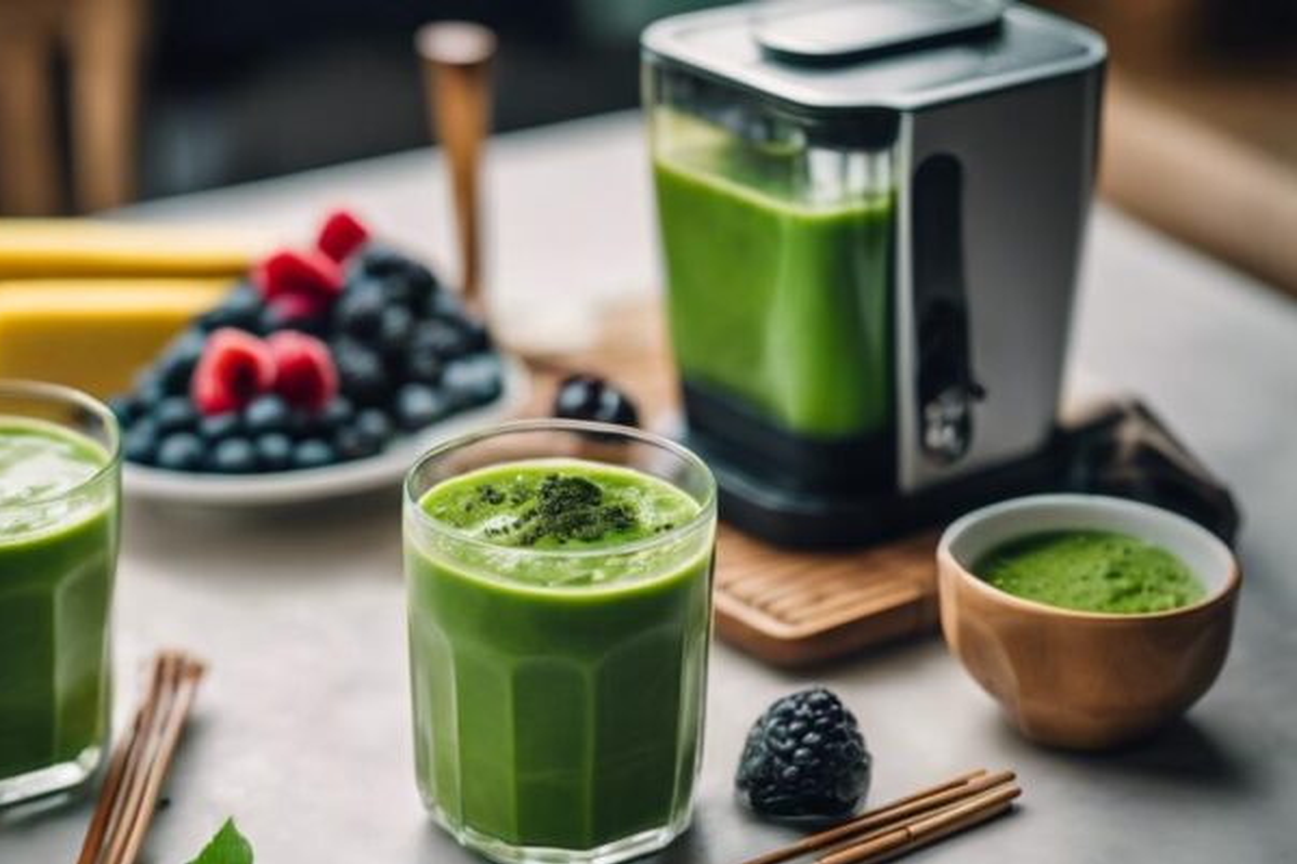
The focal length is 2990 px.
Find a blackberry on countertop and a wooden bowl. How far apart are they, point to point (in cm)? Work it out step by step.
Blackberry on countertop: pixel (804, 761), depth ≈ 71.6 cm
Wooden bowl: pixel (1081, 644), depth ≈ 72.6 cm
Difference in the image plane ≈ 7.4 cm
Depth difference = 72.6 - 71.6 = 1.0 cm
Distance = √(difference in the image plane² + depth difference²) = √(7.4² + 1.0²) = 7.5 cm
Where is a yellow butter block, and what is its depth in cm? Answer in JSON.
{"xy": [79, 254], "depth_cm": 96.8}
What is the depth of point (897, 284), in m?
0.801
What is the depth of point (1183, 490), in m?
0.838
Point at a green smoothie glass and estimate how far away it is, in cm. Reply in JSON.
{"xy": [559, 637], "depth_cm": 68.4}
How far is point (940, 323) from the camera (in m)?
0.811
